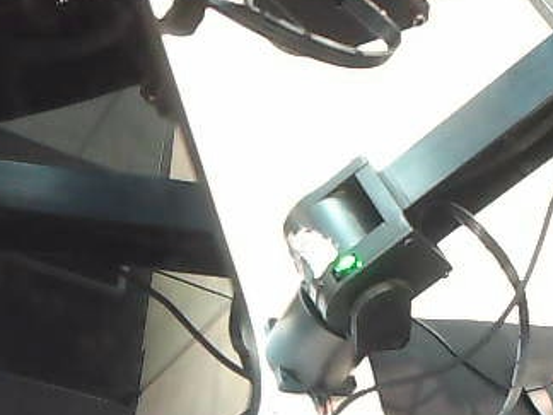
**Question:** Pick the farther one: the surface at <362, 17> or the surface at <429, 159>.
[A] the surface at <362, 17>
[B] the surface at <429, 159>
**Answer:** B

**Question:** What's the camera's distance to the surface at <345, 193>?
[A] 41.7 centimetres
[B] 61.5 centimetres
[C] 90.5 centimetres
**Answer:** A

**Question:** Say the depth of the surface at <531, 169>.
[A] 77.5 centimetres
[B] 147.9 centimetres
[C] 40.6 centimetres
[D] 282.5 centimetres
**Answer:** C

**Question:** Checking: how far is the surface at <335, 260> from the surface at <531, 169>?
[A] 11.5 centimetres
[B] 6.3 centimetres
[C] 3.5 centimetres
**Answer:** A

